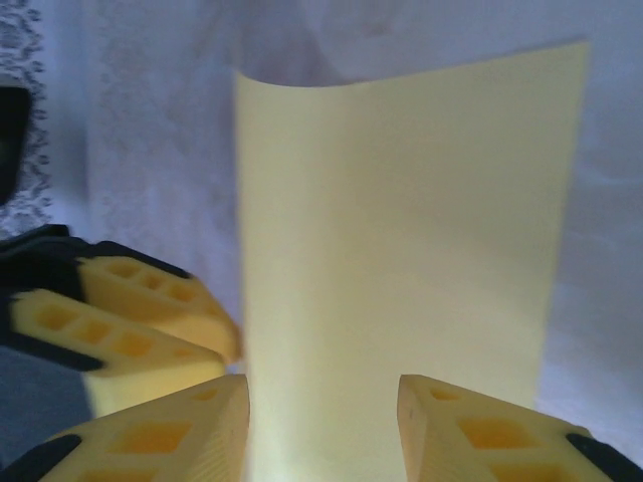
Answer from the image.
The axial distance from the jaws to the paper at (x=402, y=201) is 64 mm.
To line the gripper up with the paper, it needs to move 28 mm to the right.
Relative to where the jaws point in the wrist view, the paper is 25 mm up.
